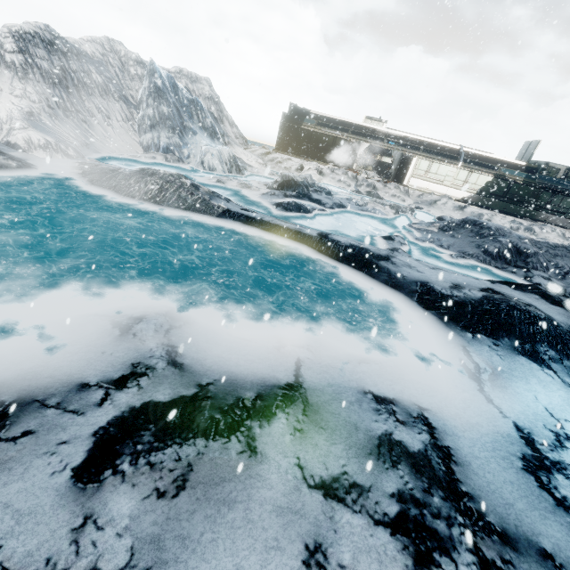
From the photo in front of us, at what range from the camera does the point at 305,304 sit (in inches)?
272

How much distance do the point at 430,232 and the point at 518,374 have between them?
11.4 metres

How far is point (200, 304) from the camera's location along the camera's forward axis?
5.89m

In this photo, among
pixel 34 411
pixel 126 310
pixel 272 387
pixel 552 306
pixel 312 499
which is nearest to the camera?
pixel 312 499

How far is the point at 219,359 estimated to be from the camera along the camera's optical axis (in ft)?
14.6

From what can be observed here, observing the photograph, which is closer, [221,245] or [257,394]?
[257,394]

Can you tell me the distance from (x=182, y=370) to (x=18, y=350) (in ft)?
7.38

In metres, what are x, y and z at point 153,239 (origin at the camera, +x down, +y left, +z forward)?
(-1.32, 3.78, 8.20)

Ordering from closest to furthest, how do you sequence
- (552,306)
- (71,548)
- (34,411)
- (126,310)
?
1. (71,548)
2. (34,411)
3. (126,310)
4. (552,306)

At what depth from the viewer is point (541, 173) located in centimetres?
2661

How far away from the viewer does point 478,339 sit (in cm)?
660

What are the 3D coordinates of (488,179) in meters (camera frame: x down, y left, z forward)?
(-9.77, -18.83, 26.38)

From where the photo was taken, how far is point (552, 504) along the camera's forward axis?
3.37 metres

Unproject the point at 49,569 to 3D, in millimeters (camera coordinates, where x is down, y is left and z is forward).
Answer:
(2028, 1679, 2031)

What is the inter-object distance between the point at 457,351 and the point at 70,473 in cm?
677

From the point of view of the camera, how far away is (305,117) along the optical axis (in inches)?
1208

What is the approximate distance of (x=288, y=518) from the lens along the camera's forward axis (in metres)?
2.56

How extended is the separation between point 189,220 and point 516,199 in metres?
30.2

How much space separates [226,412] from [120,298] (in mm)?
3350

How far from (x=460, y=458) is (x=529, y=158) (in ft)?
123

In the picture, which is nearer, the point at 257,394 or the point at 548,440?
the point at 257,394

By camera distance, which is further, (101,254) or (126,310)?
(101,254)

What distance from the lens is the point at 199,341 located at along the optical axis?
4727mm
